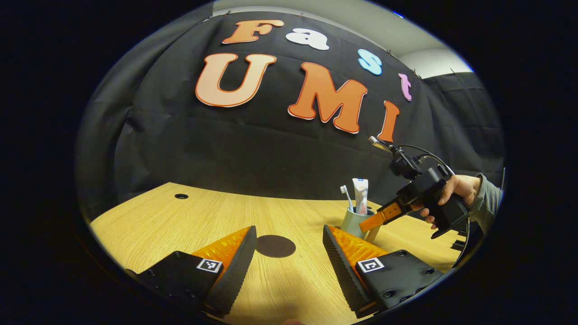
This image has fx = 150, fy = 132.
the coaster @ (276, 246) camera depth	31 centimetres.
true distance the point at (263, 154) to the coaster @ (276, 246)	40 centimetres.
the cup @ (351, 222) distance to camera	34 centimetres.
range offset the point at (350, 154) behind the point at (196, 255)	60 centimetres.
